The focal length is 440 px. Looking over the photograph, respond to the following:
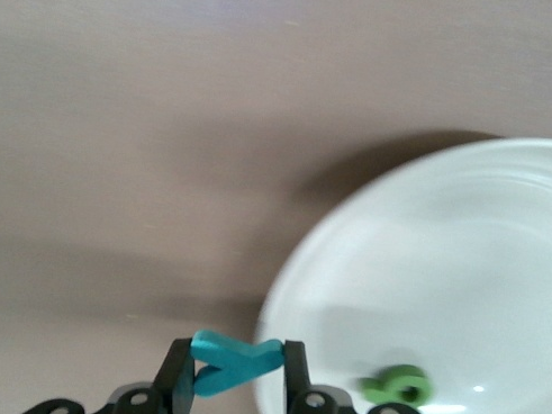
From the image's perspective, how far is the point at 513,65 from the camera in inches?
6.88

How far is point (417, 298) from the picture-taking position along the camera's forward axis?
0.663ft

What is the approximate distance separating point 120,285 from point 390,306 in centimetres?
12.7

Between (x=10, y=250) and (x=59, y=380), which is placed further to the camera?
(x=59, y=380)

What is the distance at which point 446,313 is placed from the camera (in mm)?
205

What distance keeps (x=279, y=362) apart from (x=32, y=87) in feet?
0.476

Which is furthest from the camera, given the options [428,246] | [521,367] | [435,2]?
[521,367]

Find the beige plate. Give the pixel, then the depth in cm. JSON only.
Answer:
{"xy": [491, 230], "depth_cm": 19.1}

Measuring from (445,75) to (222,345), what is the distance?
0.443 ft

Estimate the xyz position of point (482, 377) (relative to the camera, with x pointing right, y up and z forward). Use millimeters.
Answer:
(104, -86, 218)

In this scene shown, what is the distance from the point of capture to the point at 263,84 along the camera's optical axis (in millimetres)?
175

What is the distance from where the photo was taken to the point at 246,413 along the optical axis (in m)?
0.229

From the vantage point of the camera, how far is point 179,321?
21.0 cm

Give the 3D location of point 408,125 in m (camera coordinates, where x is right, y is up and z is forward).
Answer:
(0.055, 0.034, 0.181)

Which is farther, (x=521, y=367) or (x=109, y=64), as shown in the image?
(x=521, y=367)

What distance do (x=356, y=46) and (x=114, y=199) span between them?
12.0 cm

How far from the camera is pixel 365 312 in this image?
20.3cm

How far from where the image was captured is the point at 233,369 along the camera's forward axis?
146mm
